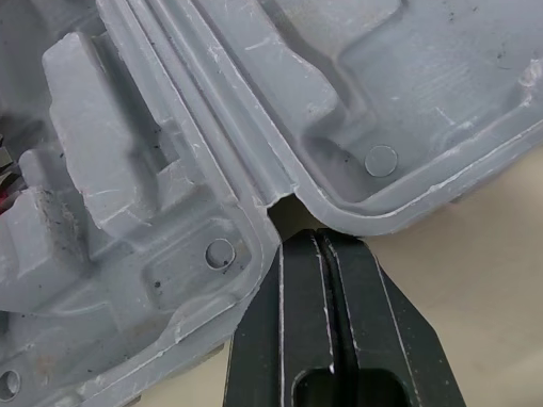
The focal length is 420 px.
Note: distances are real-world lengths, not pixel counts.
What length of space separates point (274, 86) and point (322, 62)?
0.054 feet

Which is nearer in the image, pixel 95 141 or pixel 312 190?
pixel 312 190

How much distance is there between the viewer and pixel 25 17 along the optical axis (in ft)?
0.499

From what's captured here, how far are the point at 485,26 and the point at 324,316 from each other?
8.1cm

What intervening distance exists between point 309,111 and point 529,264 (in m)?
0.058

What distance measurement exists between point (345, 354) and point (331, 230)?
0.122 feet

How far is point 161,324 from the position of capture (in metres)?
0.106

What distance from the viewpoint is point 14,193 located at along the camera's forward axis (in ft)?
0.404

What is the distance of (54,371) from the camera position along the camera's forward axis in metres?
0.112

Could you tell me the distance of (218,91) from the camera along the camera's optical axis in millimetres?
103

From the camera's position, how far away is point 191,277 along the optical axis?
10.7cm

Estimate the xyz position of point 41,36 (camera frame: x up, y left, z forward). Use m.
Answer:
(0.058, 0.080, 0.147)

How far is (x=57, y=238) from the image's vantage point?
0.112 meters

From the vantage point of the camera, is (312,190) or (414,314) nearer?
(414,314)

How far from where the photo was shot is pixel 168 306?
107 millimetres

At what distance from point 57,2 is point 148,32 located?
5.8 centimetres

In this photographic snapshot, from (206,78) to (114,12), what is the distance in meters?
0.044

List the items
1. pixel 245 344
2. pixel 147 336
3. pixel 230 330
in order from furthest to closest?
pixel 147 336 → pixel 230 330 → pixel 245 344

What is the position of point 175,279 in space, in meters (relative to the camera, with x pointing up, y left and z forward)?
(-0.020, 0.025, 0.109)

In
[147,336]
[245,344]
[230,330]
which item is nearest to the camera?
[245,344]

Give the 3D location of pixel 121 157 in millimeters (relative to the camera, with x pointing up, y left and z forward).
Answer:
(12, 40, 112)

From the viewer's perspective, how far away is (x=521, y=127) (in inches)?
3.19

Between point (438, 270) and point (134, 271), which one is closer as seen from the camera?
point (438, 270)
